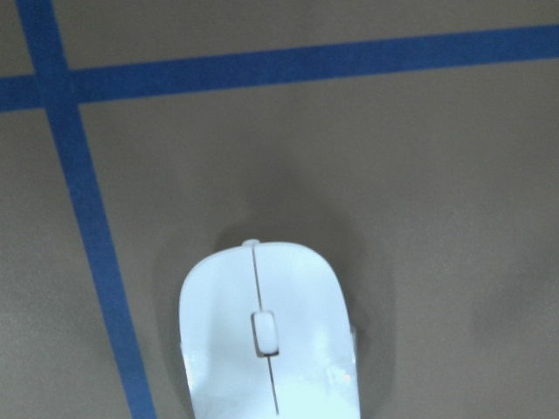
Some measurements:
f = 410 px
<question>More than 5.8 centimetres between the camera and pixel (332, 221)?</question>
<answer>Yep</answer>
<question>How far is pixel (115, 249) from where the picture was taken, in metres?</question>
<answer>0.141 metres</answer>
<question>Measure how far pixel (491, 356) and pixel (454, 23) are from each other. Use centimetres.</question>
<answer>13.2 centimetres</answer>
